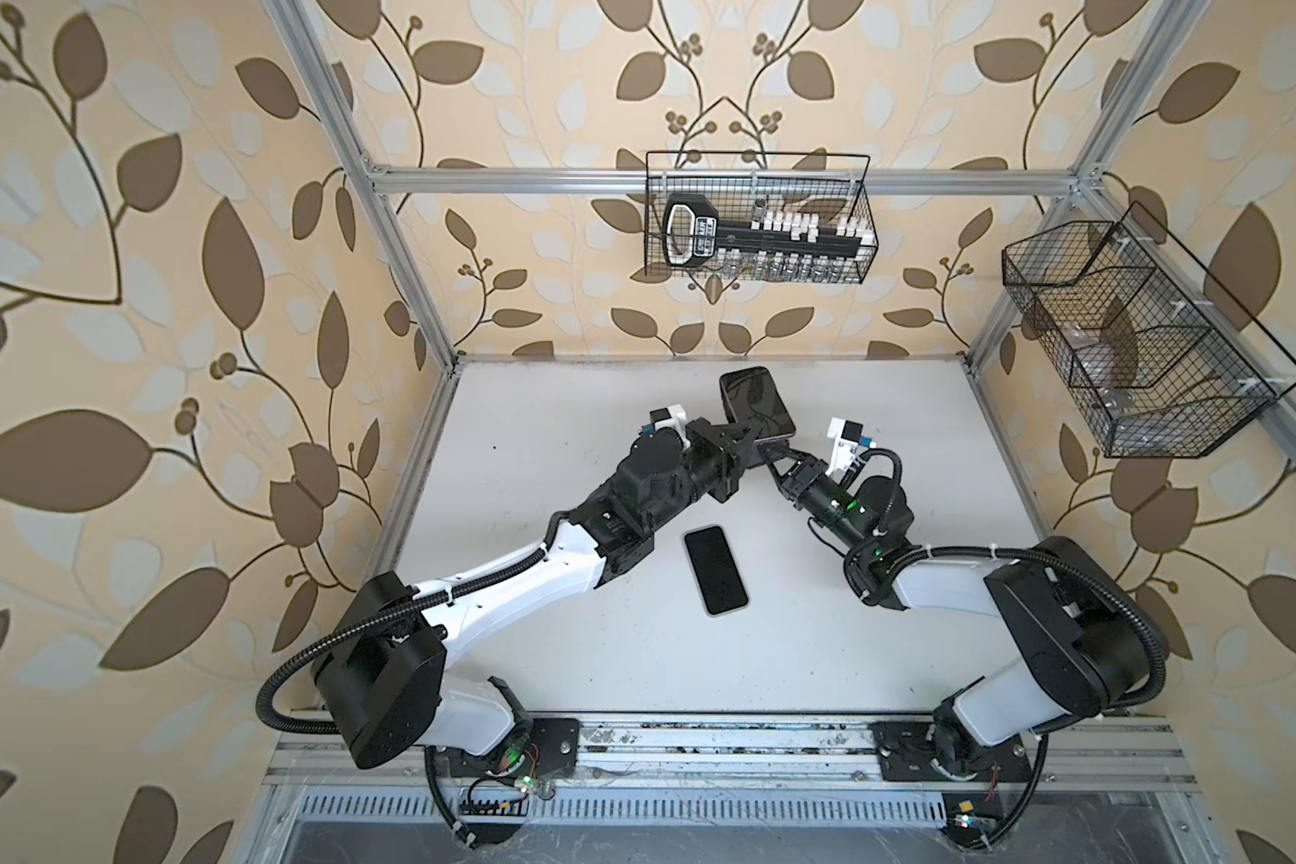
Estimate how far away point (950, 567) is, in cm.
57.9
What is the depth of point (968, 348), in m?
1.24
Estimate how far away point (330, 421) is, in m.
0.87
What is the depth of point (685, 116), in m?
0.87
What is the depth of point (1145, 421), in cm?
63.8
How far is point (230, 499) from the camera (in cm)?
68.2
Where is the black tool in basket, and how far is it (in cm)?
(693, 235), 85.3 cm
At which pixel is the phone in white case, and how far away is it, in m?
(717, 574), 0.901 m
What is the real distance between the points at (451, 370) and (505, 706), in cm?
80.6
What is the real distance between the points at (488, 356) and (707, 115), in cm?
70.6
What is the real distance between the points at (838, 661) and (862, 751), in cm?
11.8
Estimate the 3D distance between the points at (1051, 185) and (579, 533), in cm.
95.4
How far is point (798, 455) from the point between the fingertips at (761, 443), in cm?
6.3
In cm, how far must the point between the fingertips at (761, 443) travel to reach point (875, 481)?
19.1
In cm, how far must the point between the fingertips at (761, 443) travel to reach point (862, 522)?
20.0
